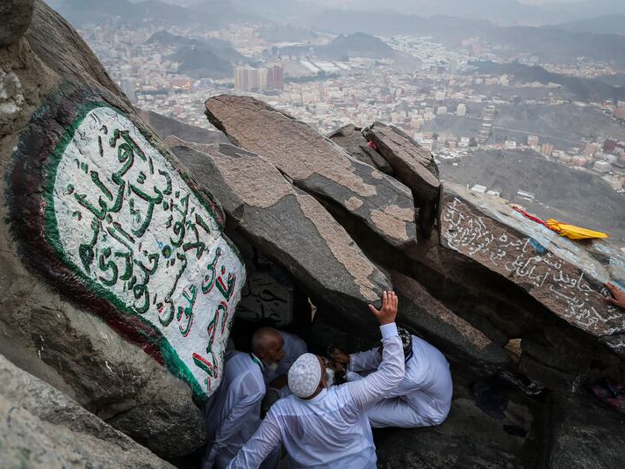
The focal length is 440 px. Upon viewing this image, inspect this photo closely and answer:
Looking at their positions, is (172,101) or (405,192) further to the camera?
(172,101)

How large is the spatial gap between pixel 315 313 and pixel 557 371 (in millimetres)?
2058

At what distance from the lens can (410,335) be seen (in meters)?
3.38

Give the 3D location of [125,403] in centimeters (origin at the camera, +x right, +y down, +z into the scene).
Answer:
(-101, 91, 241)

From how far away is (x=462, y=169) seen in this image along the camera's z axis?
21.0 metres

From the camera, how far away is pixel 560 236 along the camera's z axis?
12.3ft

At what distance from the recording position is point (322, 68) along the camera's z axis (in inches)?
2253

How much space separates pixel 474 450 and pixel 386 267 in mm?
1559

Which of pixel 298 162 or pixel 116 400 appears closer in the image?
pixel 116 400

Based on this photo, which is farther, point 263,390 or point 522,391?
point 522,391

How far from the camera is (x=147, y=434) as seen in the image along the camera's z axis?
2.54 meters

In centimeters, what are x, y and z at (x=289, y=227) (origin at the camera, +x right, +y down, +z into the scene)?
(-17, -6, 325)

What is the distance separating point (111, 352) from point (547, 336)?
313cm

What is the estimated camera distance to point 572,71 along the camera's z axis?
47.8 meters

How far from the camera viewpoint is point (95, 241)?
2224 mm

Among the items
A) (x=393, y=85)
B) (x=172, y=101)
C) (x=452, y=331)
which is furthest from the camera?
(x=393, y=85)

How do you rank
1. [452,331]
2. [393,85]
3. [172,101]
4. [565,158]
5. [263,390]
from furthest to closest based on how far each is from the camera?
[393,85], [172,101], [565,158], [452,331], [263,390]

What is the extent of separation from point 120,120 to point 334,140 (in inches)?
104

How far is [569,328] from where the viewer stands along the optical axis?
3402 mm

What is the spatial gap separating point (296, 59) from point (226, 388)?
211 ft

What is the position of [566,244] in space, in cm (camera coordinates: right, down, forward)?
(210, 8, 363)

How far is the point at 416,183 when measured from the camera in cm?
392

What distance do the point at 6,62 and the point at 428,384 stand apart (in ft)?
10.2
